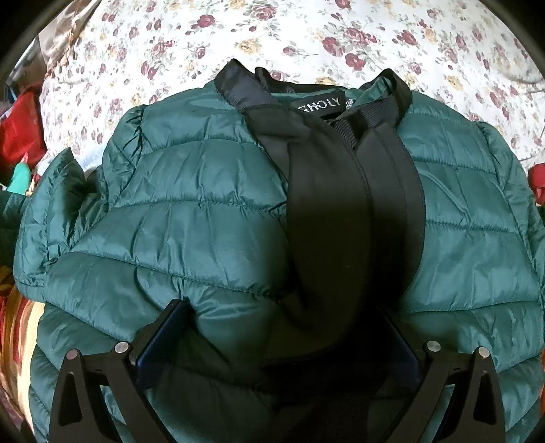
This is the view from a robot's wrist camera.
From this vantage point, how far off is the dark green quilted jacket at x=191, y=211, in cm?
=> 12.3
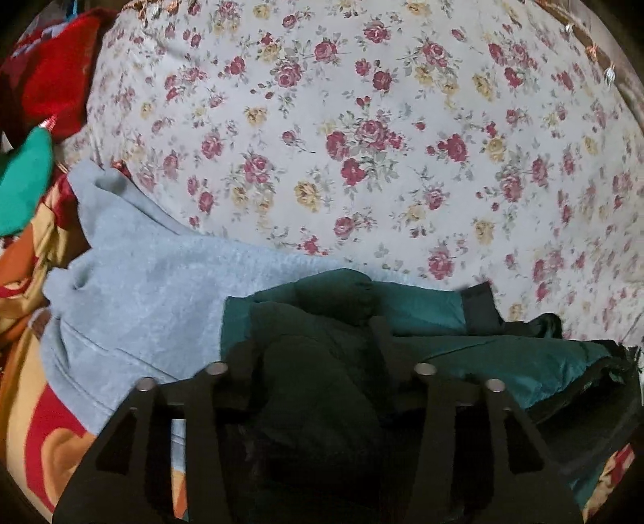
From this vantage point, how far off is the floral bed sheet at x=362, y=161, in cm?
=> 20.6
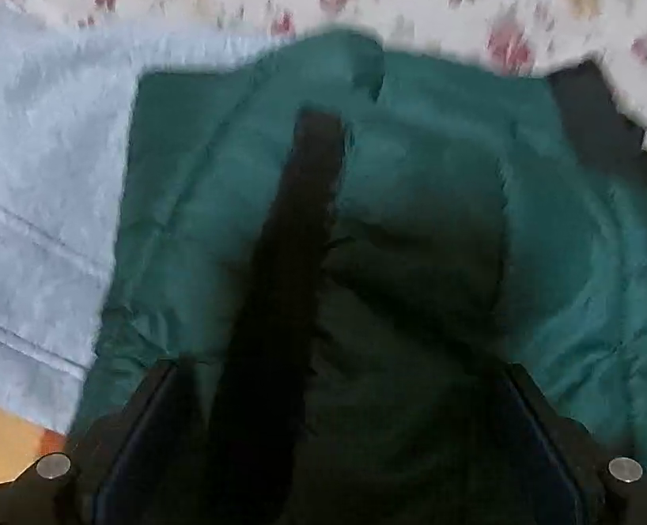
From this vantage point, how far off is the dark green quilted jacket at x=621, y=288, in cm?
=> 13.4
